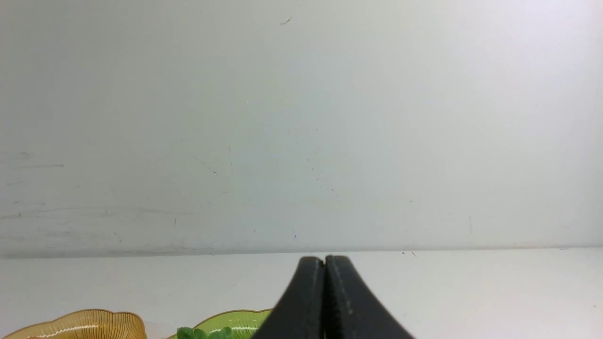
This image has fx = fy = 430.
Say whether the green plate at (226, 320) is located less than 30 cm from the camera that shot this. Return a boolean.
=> False
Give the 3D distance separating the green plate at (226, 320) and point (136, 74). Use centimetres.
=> ~46.7 cm
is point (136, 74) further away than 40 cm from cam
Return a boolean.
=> True
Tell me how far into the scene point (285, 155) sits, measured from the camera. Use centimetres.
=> ~79.3 cm
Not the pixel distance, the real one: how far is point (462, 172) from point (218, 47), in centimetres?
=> ~47.8 cm
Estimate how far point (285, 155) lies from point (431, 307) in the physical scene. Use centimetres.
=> ~36.2 cm
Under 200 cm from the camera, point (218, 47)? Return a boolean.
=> True
